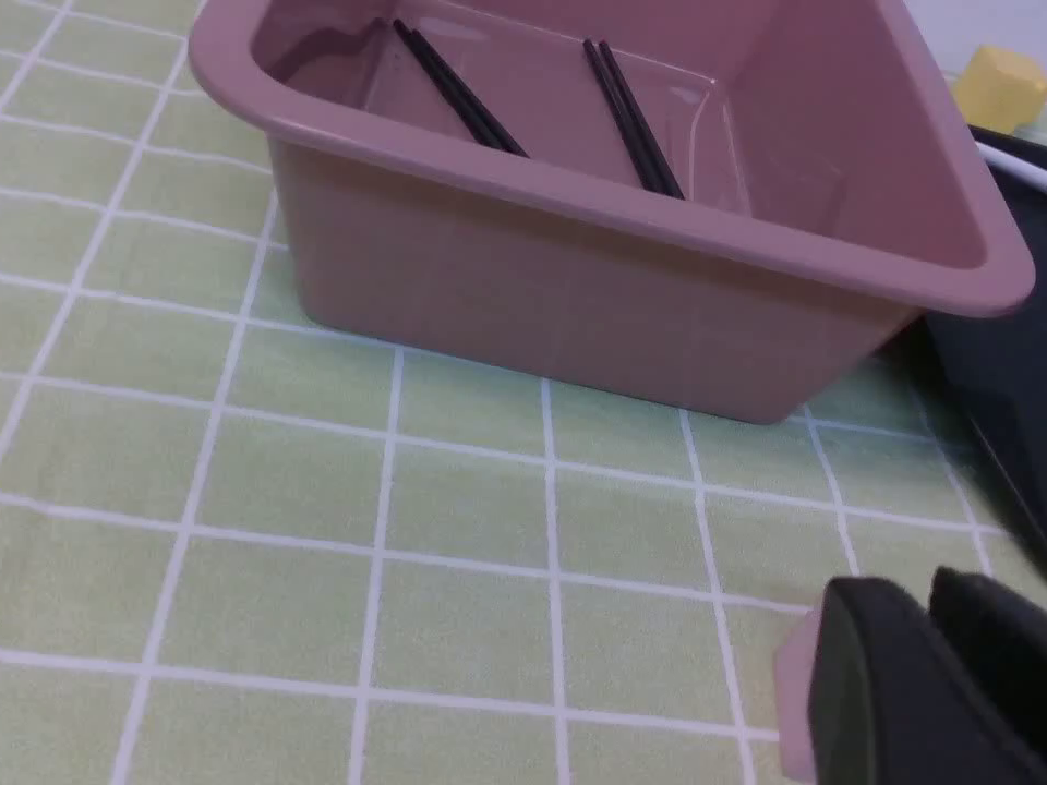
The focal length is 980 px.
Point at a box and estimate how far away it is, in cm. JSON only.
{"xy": [590, 296], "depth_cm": 28.1}
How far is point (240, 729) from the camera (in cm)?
21.9
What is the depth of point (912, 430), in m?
0.357
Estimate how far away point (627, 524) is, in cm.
28.9
